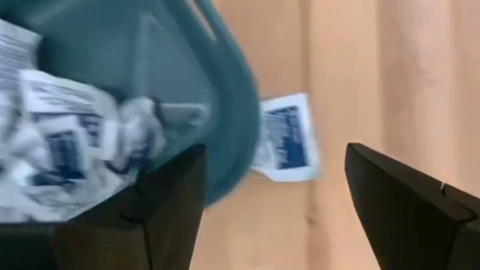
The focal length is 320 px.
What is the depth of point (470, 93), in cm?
18.5
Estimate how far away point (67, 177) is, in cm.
15.9
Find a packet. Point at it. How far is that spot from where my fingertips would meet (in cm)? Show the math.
Where the fingertips would meet: pixel (274, 154), depth ≈ 11.0 cm
Packet: pixel (287, 157), depth ≈ 17.9 cm
Ahead = object depth - fingertip depth = 17.9 - 11.0 = 6.9 cm
Right of the fingertips ≈ 1.3 cm
Down from the fingertips ≈ 1.4 cm
Distance = √(ahead² + right² + down²) = √(6.9² + 1.3² + 1.4²) = 7.2 cm
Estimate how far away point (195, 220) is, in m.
0.090
